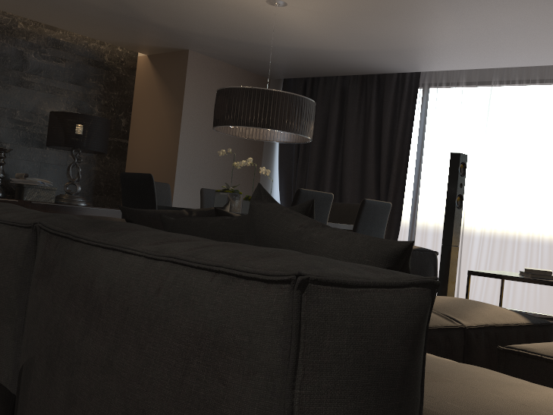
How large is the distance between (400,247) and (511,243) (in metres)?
6.04

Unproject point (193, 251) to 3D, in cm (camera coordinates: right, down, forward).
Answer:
(-14, 7, 115)

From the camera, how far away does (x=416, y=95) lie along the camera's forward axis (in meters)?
7.44

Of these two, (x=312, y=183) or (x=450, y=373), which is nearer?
(x=450, y=373)

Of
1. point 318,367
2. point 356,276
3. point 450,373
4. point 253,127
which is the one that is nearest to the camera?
point 318,367

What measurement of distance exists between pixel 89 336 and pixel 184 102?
254 inches

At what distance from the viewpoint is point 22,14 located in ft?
23.0

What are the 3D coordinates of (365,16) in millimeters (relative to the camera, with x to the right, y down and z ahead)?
(740, -1592, 5516)

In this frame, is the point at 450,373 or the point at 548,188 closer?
the point at 450,373

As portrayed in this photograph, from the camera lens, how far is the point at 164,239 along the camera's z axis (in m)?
1.32

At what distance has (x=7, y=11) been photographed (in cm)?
695

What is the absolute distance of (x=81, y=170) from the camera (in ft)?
25.7

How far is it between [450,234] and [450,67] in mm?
3299

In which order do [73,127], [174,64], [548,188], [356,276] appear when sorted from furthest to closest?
[174,64], [73,127], [548,188], [356,276]

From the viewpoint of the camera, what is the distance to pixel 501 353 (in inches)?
87.7

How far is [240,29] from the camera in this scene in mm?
6439

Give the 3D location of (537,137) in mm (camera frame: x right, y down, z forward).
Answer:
(2732, -737, 6713)

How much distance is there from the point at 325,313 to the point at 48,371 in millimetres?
758

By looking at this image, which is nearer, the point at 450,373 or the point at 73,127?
the point at 450,373

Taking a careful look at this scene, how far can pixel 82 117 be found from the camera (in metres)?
7.15

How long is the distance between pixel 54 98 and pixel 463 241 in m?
4.66

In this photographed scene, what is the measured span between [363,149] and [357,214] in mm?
3073

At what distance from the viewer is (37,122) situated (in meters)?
7.46
